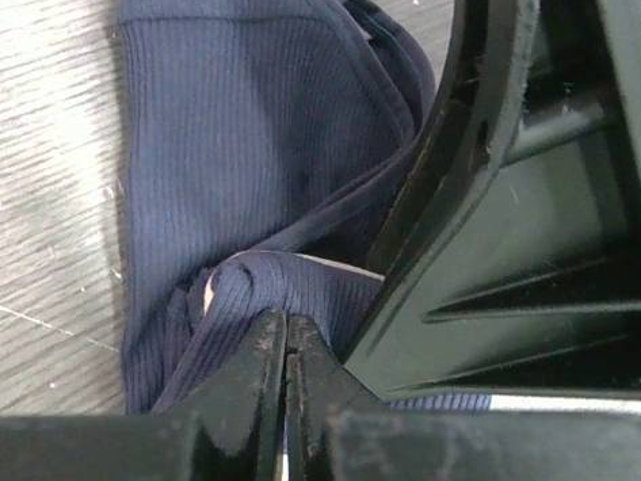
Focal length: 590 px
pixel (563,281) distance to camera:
5 inches
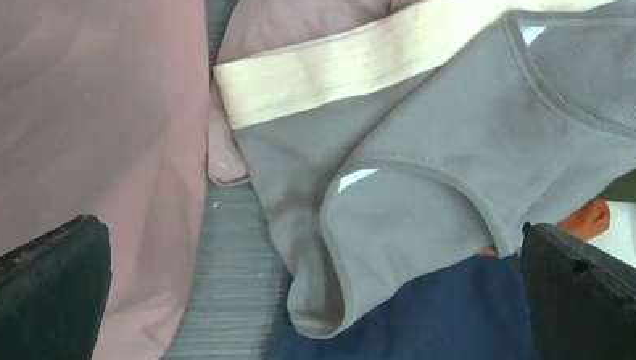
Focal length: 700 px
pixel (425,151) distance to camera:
14 inches
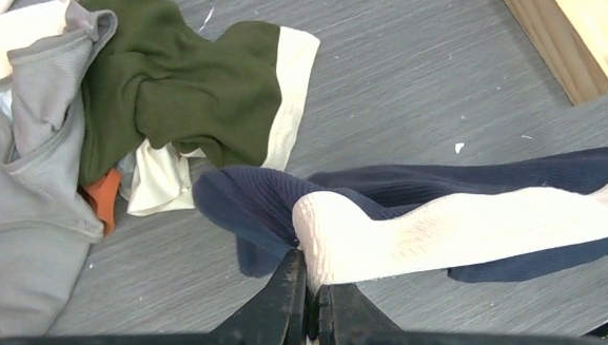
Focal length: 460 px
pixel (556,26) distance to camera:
15 inches
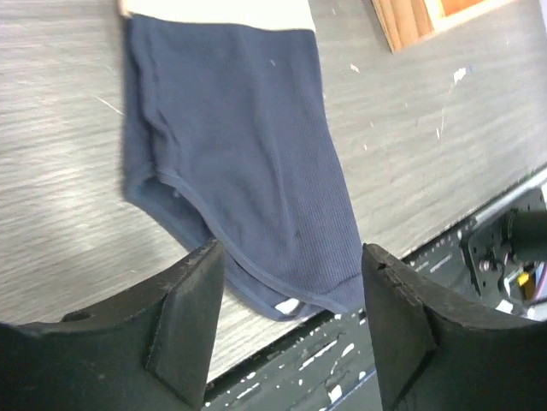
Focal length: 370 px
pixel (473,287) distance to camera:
15 inches
